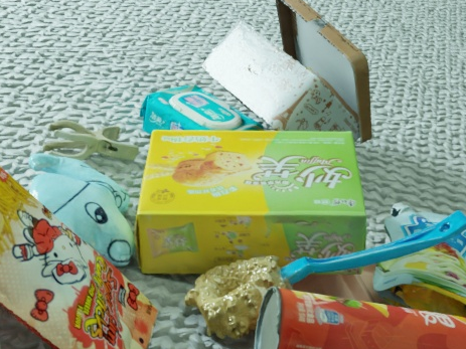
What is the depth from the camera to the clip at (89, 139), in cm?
99.9
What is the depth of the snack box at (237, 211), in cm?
88.8
